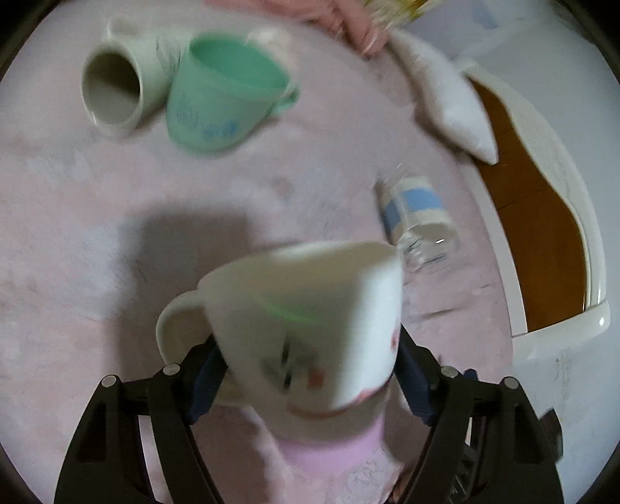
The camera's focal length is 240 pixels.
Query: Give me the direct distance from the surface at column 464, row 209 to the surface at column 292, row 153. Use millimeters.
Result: 584 mm
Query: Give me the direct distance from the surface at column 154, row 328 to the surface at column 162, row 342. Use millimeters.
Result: 33 mm
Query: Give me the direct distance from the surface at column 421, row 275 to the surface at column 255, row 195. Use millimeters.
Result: 232 mm
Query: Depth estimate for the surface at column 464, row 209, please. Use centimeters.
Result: 58.0 cm
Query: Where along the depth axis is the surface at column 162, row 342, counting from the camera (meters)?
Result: 0.089 m
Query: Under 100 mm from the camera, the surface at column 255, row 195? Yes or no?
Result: no
